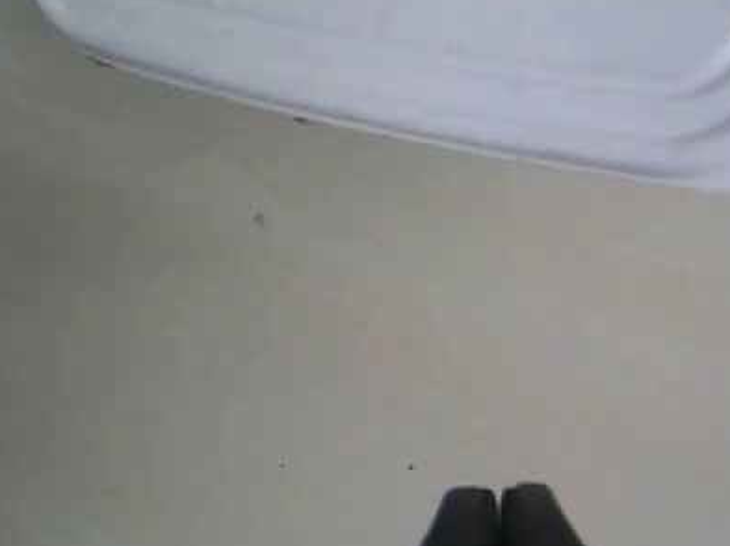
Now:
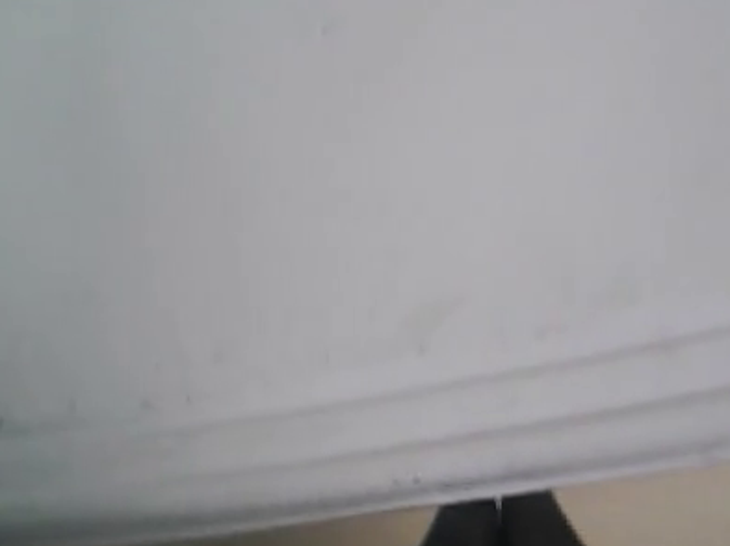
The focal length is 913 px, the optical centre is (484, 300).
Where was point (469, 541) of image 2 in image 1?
on the gripper
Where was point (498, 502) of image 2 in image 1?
on the gripper
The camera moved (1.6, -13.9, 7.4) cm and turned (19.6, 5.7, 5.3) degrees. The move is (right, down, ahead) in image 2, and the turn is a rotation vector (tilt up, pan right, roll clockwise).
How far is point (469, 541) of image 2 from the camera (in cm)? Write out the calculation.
Match in image 1: it moves with the camera, so can't triangulate
Depth by eye ≈ 9.9 cm
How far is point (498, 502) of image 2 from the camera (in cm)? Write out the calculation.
Match in image 1: it moves with the camera, so can't triangulate
Depth by eye ≈ 11.1 cm
